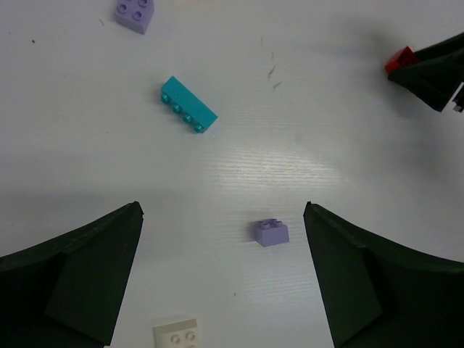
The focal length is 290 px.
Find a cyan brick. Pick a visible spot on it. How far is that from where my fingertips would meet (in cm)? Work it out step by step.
Where the fingertips would meet: at (221, 209), depth ≈ 14.9 cm
Cyan brick: at (189, 105), depth ≈ 29.9 cm
Ahead = object depth − fingertip depth = 29.9 − 14.9 = 15.0 cm
Right of the fingertips ≈ -4.1 cm
Down from the fingertips ≈ -9.1 cm
Distance = √(ahead² + right² + down²) = √(15.0² + (-4.1)² + (-9.1)²) = 18.0 cm
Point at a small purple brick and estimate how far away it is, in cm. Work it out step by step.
Pixel: (272, 232)
Edges: (253, 235), (288, 229)
Span in the image = √((288 − 253)² + (235 − 229)²) = 36 px
Physical span ≈ 4.3 cm
Depth = focal length × physical span ÷ span in the image = 290 × 4.3 ÷ 36 = 34.6 cm
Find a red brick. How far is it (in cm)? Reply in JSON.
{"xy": [399, 59], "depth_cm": 37.1}
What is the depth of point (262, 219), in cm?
34.9
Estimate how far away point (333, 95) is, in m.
0.370
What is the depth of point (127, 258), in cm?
12.9
